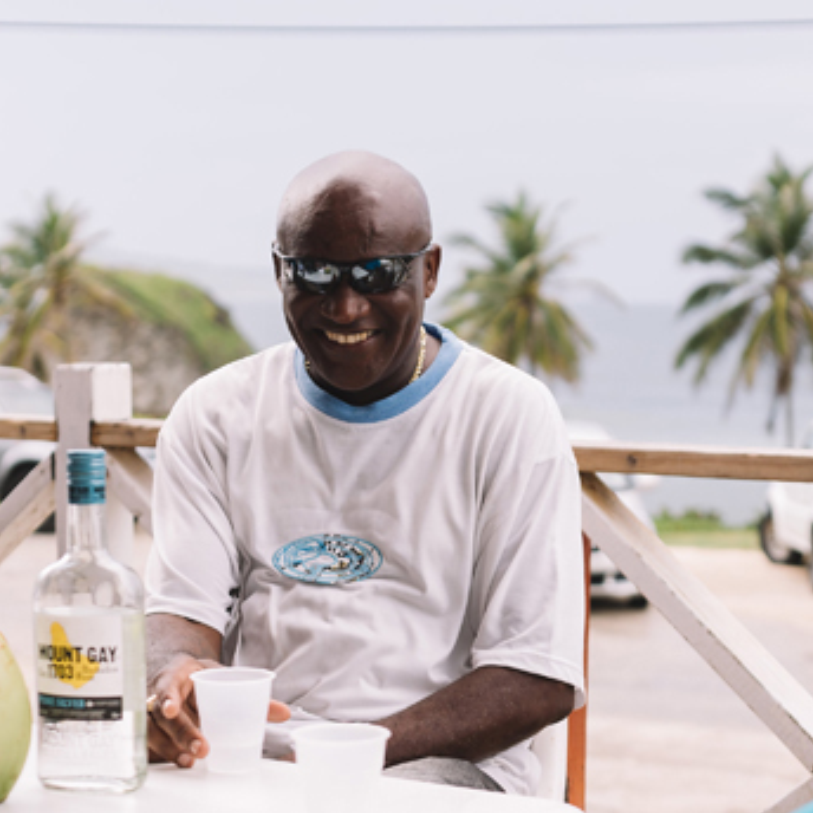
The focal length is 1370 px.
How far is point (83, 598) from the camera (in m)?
1.304
